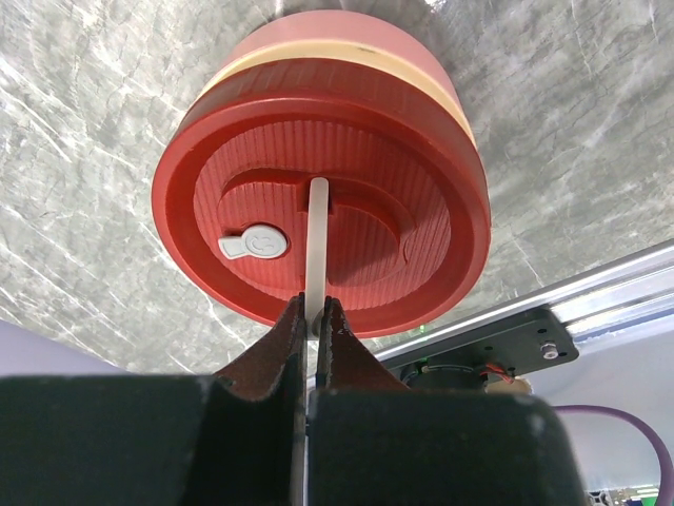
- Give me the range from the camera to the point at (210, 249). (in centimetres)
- About 15.7 centimetres from the camera.
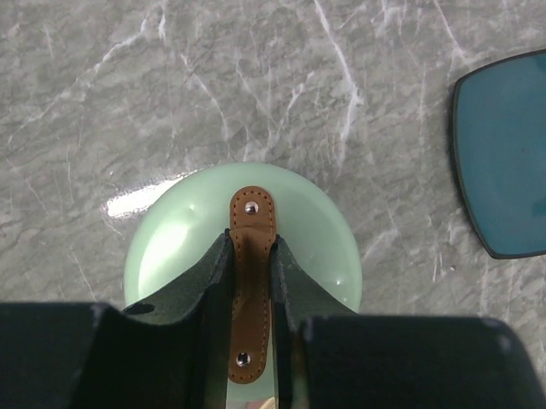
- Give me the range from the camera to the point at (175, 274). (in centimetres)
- About 16.0 centimetres from the camera.
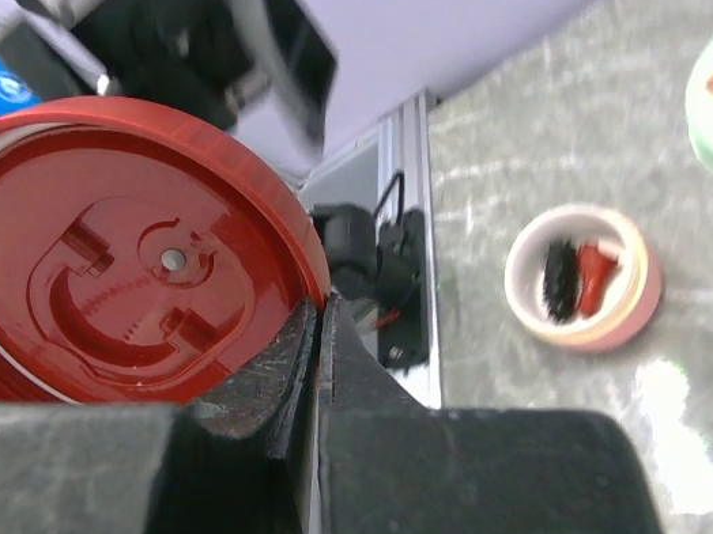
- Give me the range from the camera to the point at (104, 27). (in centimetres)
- About 24.1 centimetres from the camera.
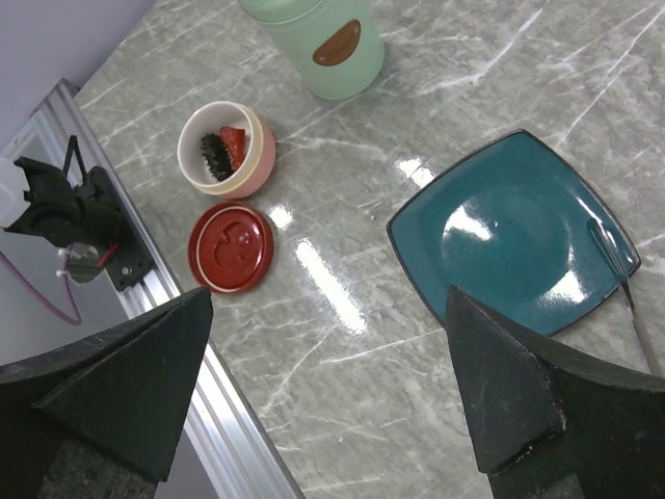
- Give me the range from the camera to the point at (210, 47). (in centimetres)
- About 58.6 centimetres from the camera.
